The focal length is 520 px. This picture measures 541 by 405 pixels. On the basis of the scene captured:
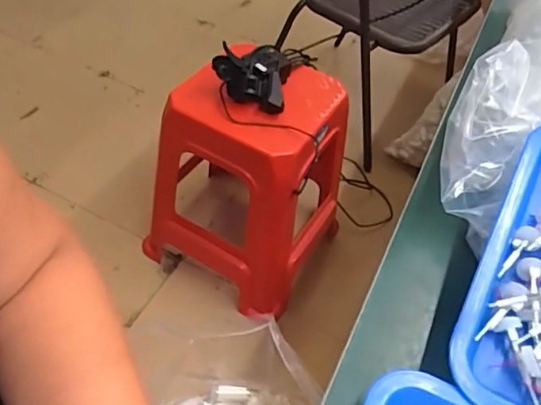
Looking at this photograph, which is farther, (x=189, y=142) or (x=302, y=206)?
(x=302, y=206)

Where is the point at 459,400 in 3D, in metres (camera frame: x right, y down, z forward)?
(0.128, 0.135, 0.365)

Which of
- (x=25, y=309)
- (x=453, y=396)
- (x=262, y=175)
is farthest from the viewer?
(x=262, y=175)

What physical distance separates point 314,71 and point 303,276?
0.52m

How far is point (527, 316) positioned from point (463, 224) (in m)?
0.12

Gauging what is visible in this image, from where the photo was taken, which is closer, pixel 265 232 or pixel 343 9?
pixel 265 232

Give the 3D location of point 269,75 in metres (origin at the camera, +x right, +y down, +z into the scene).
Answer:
(-0.002, -0.247, 1.010)

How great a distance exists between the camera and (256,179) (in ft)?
3.25

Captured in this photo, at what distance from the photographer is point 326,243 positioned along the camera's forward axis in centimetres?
138.8

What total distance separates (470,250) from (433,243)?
1.29 inches

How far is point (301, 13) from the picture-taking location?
1573 mm

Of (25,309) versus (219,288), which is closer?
(25,309)

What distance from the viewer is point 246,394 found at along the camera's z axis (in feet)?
2.28

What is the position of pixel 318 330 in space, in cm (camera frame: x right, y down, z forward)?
(11.1, 29.9, 123.6)

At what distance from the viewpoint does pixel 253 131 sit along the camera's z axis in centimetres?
98.3

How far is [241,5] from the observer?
2.38m

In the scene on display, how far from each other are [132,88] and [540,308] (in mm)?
1608

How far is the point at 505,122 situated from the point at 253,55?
0.68m

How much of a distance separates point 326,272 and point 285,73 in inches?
21.12

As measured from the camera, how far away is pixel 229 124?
967 mm

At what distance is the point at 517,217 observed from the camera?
0.44 meters

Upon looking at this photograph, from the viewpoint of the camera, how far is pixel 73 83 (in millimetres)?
1885

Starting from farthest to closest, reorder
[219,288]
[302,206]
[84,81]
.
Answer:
[84,81]
[302,206]
[219,288]
